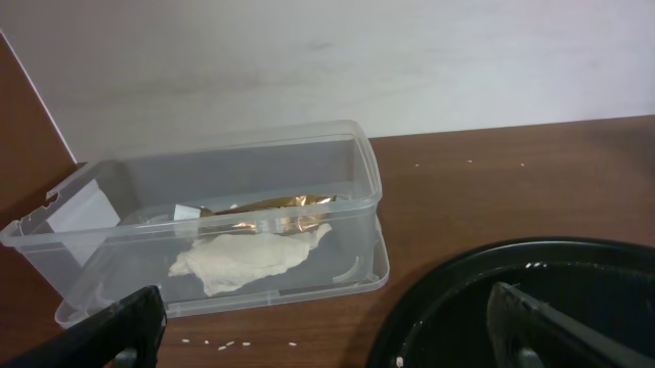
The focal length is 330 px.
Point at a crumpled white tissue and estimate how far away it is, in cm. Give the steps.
Position in the image: (246, 259)
Opposite edges: (169, 275), (316, 243)
Size in pixels = √((316 − 169)² + (275 − 243)²) = 150 px
Physical size ≈ 14.0 cm
Depth = focal length × physical size / size in pixels = 330 × 14.0 / 150 = 30.8 cm
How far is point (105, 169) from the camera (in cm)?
39.3
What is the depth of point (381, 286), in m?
0.313
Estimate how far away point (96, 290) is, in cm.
31.1
